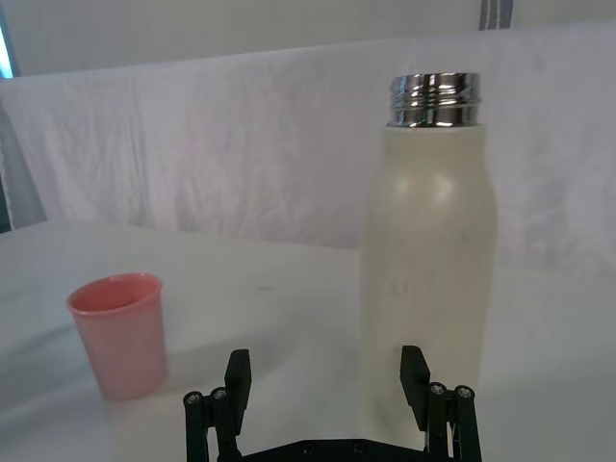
1. Give the depth of point <6, 273> relative to the camera. (Unit: m)
0.555
2. i need the depth for point <403, 319>
(Unit: m)
0.192
3. Which is closest to the camera between point <31, 341> and point <3, 293>?
point <31, 341>
4. Determine whether point <576, 76> is located at a distance greater than 1.1 meters from the camera. Answer yes or no.
no
